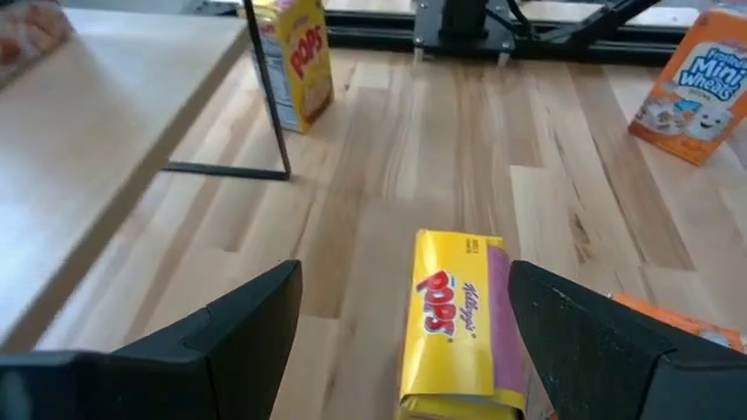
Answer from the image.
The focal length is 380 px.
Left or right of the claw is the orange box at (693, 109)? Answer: right
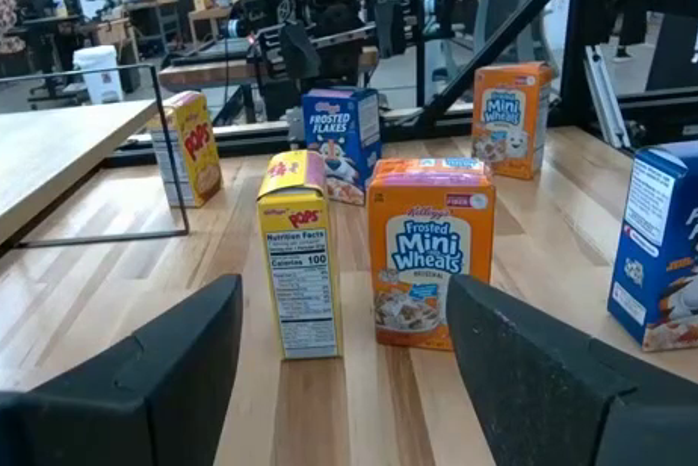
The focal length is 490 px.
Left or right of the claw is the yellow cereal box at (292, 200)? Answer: left
